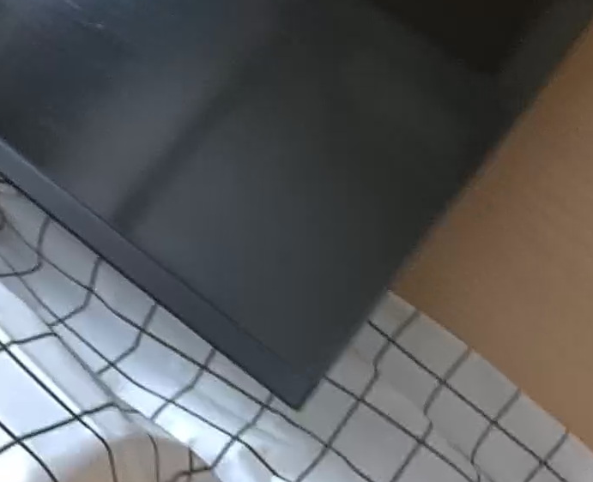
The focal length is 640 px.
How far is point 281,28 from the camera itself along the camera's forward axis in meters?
0.34

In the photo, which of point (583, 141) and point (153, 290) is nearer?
point (153, 290)

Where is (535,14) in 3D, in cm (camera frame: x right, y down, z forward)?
(13.2, -13.4, 33.3)

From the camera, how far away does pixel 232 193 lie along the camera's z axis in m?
0.33

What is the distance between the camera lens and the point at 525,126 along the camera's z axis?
0.45m

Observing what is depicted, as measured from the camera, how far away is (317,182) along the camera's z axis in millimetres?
326

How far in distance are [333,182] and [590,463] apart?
282mm

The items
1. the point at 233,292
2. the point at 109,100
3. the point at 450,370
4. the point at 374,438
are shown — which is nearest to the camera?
the point at 233,292

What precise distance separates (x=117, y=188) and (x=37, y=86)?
0.09m

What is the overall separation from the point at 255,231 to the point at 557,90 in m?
0.27

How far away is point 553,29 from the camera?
1.084ft

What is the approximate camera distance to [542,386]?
1.398ft

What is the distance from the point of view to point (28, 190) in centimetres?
35.3

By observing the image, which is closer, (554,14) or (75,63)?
(554,14)

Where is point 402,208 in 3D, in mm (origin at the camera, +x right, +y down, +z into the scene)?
(52, -17, 318)

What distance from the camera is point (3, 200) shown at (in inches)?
16.99

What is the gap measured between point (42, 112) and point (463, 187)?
0.24 meters

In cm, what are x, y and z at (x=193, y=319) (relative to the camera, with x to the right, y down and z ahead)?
(-5.2, 3.9, 32.1)

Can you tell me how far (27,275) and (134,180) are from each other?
139 mm

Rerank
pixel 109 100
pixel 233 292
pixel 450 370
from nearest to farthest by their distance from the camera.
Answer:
pixel 233 292 < pixel 109 100 < pixel 450 370

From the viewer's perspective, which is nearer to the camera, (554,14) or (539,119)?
(554,14)

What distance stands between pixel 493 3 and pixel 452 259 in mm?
188

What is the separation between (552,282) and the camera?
43.5 centimetres
